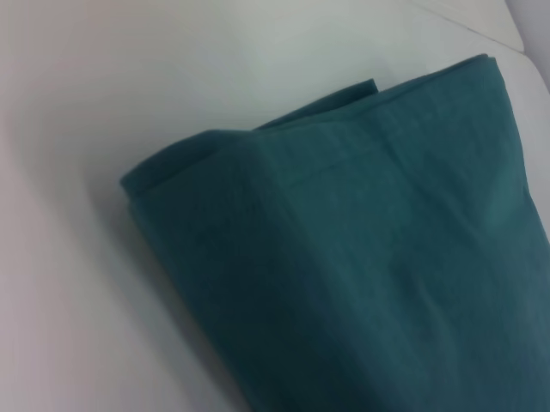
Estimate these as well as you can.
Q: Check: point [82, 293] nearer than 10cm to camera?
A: No
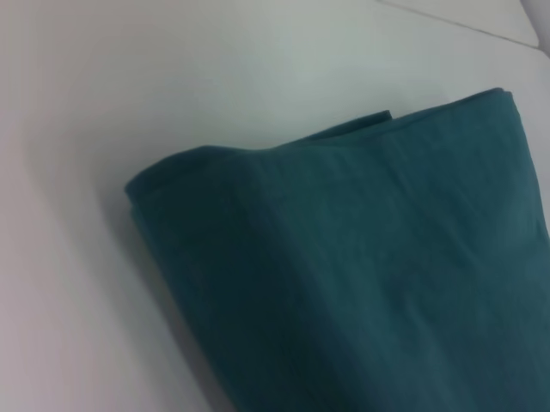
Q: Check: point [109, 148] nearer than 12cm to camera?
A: No
